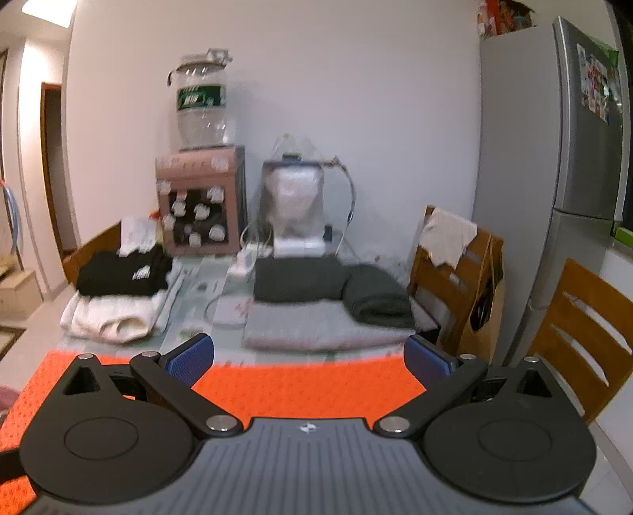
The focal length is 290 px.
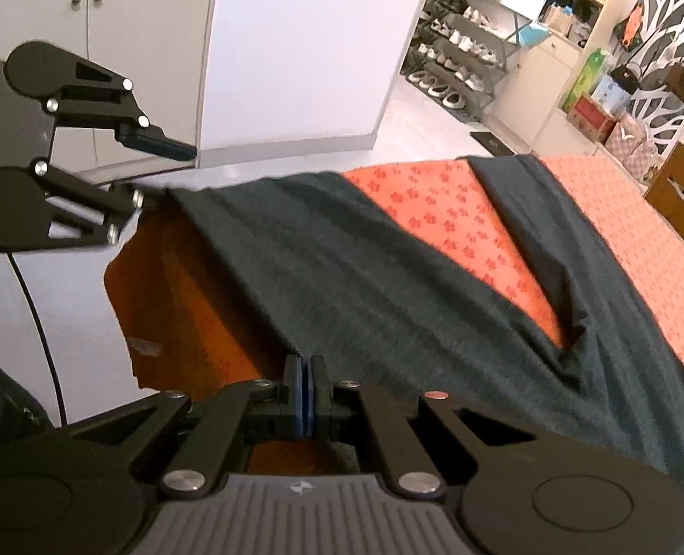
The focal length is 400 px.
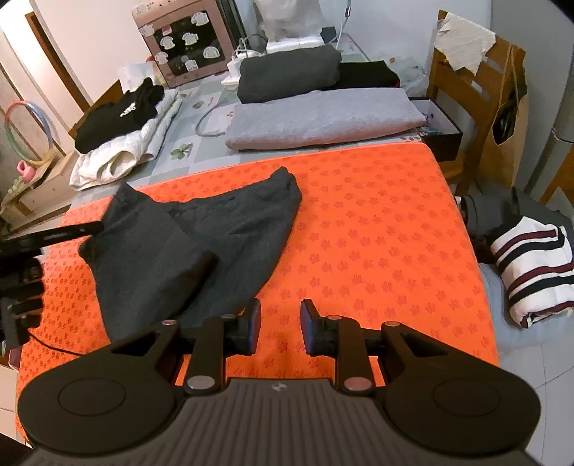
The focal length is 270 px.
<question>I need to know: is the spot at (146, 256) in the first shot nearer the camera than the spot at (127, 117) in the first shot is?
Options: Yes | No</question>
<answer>Yes</answer>
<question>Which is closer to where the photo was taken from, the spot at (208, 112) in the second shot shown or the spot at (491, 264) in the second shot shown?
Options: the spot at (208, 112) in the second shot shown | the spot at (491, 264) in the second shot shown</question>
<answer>the spot at (491, 264) in the second shot shown</answer>
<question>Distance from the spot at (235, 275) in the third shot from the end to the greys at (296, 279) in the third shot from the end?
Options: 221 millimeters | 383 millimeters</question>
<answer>221 millimeters</answer>
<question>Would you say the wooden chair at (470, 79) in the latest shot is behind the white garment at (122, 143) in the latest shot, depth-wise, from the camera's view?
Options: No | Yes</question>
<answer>Yes</answer>
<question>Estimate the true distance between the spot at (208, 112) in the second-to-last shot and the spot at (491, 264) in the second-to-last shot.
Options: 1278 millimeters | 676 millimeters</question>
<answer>1278 millimeters</answer>
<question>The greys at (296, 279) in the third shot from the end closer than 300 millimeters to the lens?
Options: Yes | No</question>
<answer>No</answer>
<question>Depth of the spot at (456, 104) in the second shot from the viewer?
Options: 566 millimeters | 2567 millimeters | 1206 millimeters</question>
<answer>2567 millimeters</answer>
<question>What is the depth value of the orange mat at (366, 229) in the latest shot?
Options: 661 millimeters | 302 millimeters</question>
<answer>302 millimeters</answer>
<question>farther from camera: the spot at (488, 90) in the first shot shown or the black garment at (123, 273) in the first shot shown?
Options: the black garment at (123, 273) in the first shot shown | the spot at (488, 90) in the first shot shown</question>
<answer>the spot at (488, 90) in the first shot shown</answer>
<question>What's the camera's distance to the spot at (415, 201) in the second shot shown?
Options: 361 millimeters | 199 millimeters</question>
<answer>361 millimeters</answer>
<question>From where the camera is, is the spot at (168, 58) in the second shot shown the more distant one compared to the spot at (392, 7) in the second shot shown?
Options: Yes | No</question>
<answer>No</answer>
